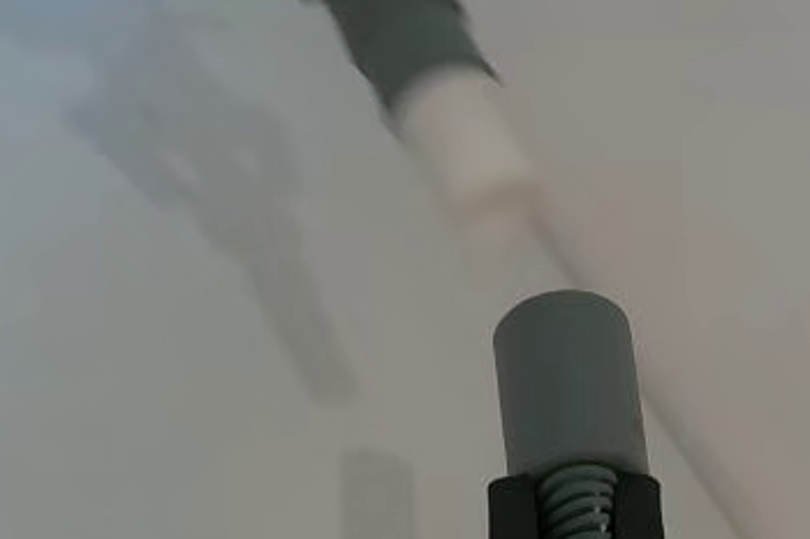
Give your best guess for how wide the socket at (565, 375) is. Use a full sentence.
For the socket at (565, 375), the width is 26 mm.
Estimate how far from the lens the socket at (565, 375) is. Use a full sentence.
In camera coordinates, the socket at (565, 375) has a depth of 165 mm.
